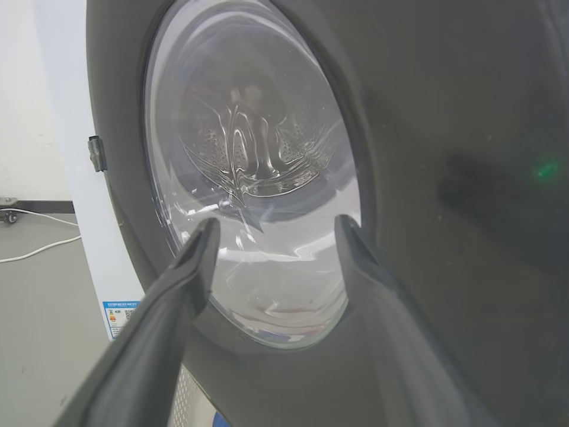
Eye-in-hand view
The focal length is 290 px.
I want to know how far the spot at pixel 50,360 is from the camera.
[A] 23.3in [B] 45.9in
[A]
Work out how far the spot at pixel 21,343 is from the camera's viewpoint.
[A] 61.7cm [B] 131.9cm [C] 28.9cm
[A]
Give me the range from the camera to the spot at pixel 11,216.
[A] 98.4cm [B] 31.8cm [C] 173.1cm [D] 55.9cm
[A]
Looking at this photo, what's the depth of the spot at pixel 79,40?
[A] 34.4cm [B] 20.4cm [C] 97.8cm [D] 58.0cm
[A]
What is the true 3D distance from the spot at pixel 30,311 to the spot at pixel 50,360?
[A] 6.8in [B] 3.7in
[A]
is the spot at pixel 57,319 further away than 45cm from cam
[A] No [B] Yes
[B]
